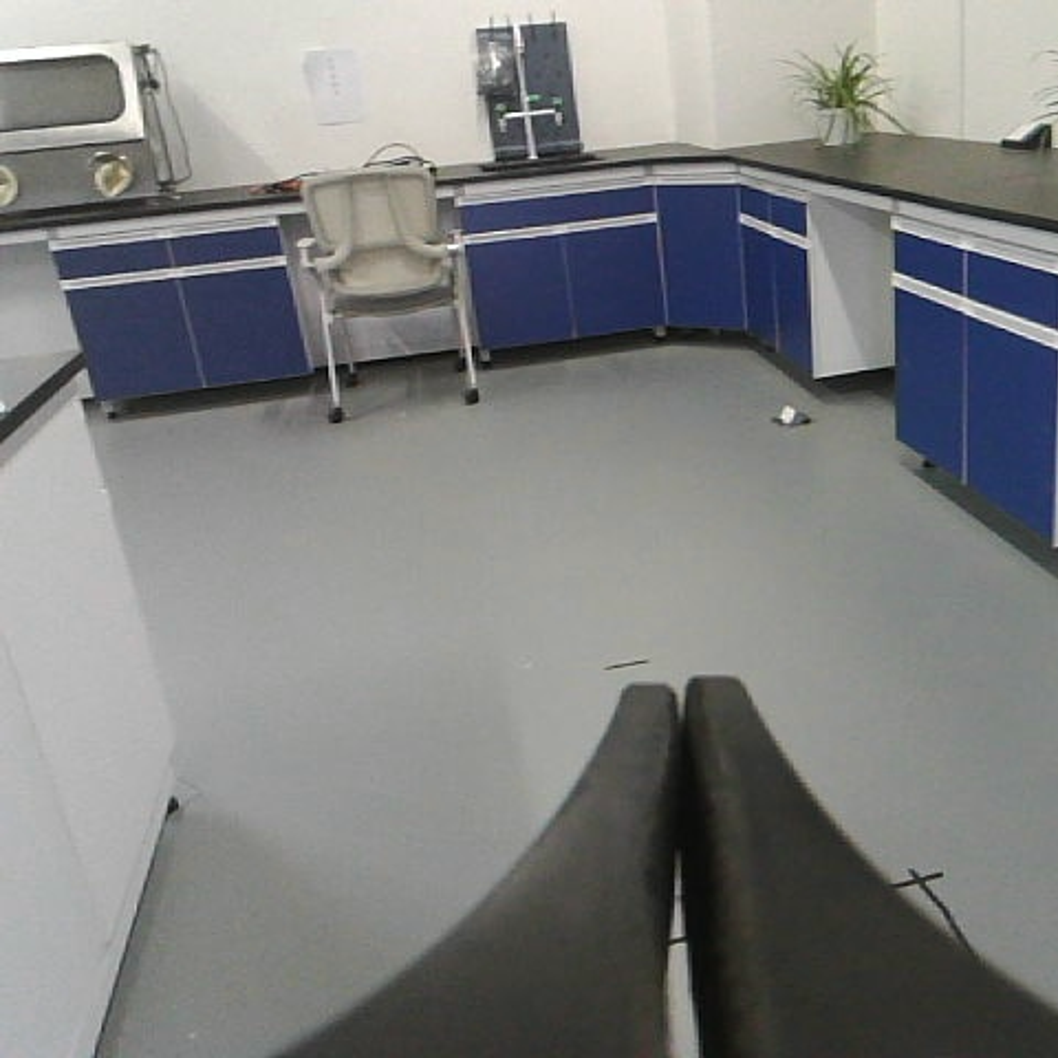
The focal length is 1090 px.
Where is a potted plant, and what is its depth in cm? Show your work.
Pixel: (845, 89)
Opposite edges: (809, 105), (887, 81)
Size in pixels = sqrt((887 - 809)^2 + (105 - 81)^2) = 82 px
True size: about 27.9 cm
Distance = focal length * true size / size in pixels = 1090 * 27.9 / 82 = 370.9 cm
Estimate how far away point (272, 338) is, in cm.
385.9
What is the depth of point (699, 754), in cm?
9.8
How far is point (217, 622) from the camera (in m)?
2.391
